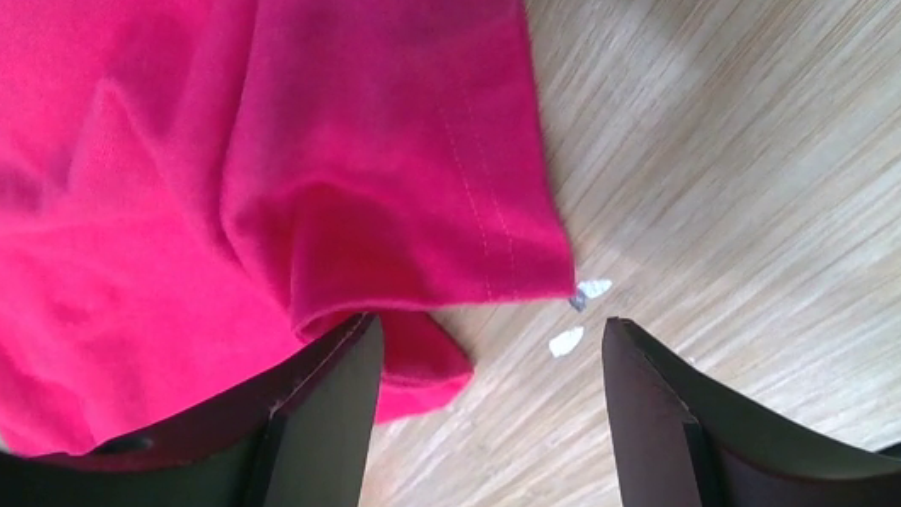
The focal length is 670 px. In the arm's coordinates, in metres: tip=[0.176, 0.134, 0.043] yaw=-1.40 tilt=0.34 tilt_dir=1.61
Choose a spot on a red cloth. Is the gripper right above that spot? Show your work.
Red cloth: at (247, 125)
Spot straight below the gripper: (530, 242)
Gap right in the picture ≈ -0.057 m
Gap up in the picture ≈ 0.037 m
Picture right, in the arm's axes = (cos(yaw), sin(yaw)) = (cos(-1.40), sin(-1.40)) = (0.170, -0.985)
Picture up, in the arm's axes = (-sin(yaw), cos(yaw)) = (0.985, 0.170)
Move = gap right * picture right + gap up * picture up = -0.057 * (0.170, -0.985) + 0.037 * (0.985, 0.170) = (0.027, 0.062) m
New position = tip + move = (0.176, 0.134) + (0.027, 0.062) = (0.203, 0.196) m
Distance to move = sqrt(0.027^2 + 0.062^2) = 0.068 m
Lined up (within 0.02 m)? 0.068 >= 0.02, so no
